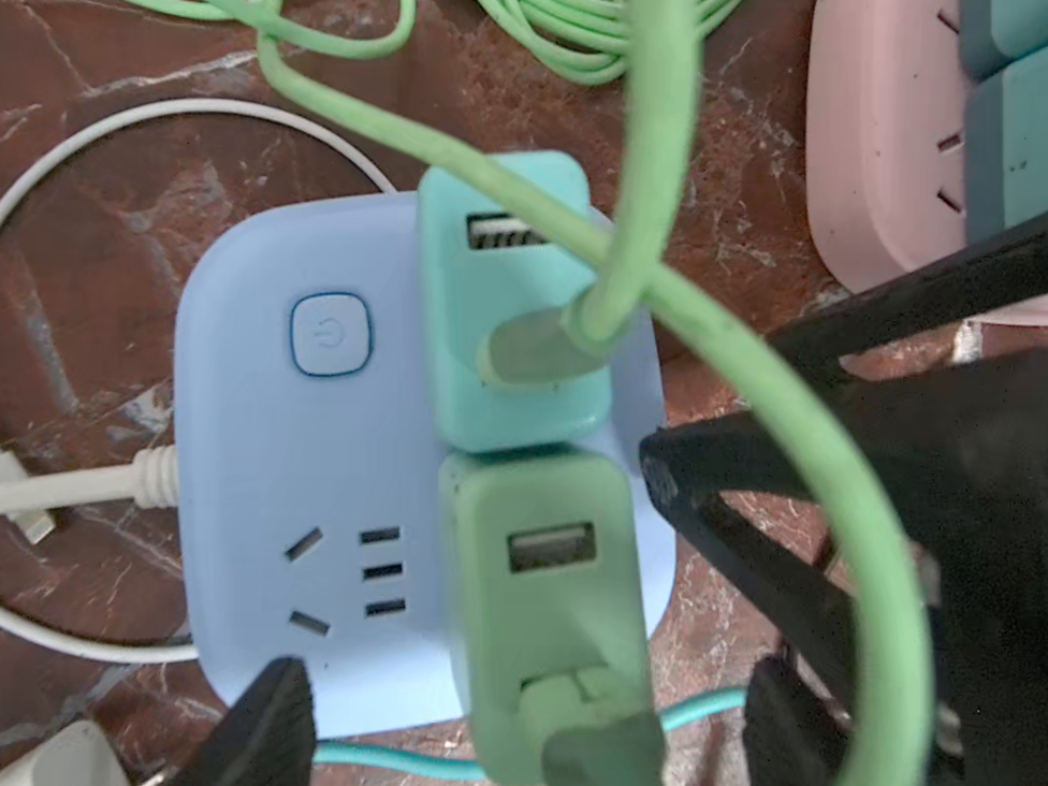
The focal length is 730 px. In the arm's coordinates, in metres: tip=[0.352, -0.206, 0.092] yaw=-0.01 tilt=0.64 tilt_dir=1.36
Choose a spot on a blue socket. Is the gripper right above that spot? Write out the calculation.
Blue socket: at (307, 498)
Where the gripper would land: (524, 707)
Gap right in the image ≈ -0.035 m
Gap up in the image ≈ 0.021 m
Image right, in the arm's axes = (cos(yaw), sin(yaw)) = (cos(-0.01), sin(-0.01)) = (1.000, -0.010)
Image up, in the arm's axes = (-sin(yaw), cos(yaw)) = (0.010, 1.000)
Move = gap right · image right + gap up · image up = -0.035 · (1.000, -0.010) + 0.021 · (0.010, 1.000) = (-0.035, 0.021) m
New position = tip + move = (0.352, -0.206) + (-0.035, 0.021) = (0.317, -0.185) m
Distance to move = √((-0.035)² + 0.021²) = 0.041 m
Lined up (within 0.02 m)? 0.041 ≥ 0.02, so no
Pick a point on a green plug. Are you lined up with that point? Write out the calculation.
Green plug: at (547, 597)
Where the gripper would land: (524, 707)
Gap right in the image ≈ 0.004 m
Gap up in the image ≈ 0.012 m
Image right, in the arm's axes = (cos(yaw), sin(yaw)) = (cos(-0.01), sin(-0.01)) = (1.000, -0.010)
Image up, in the arm's axes = (-sin(yaw), cos(yaw)) = (0.010, 1.000)
Move = gap right · image right + gap up · image up = 0.004 · (1.000, -0.010) + 0.012 · (0.010, 1.000) = (0.004, 0.012) m
New position = tip + move = (0.352, -0.206) + (0.004, 0.012) = (0.356, -0.194) m
Distance to move = √(0.004² + 0.012²) = 0.013 m
Lined up (within 0.02 m)? 0.013 < 0.02, so yes
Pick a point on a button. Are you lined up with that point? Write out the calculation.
Button: at (329, 332)
Where the gripper would land: (524, 707)
Gap right in the image ≈ -0.032 m
Gap up in the image ≈ 0.051 m
Image right, in the arm's axes = (cos(yaw), sin(yaw)) = (cos(-0.01), sin(-0.01)) = (1.000, -0.010)
Image up, in the arm's axes = (-sin(yaw), cos(yaw)) = (0.010, 1.000)
Move = gap right · image right + gap up · image up = -0.032 · (1.000, -0.010) + 0.051 · (0.010, 1.000) = (-0.031, 0.051) m
New position = tip + move = (0.352, -0.206) + (-0.031, 0.051) = (0.321, -0.155) m
Distance to move = √((-0.031)² + 0.051²) = 0.060 m
Lined up (within 0.02 m)? 0.060 ≥ 0.02, so no
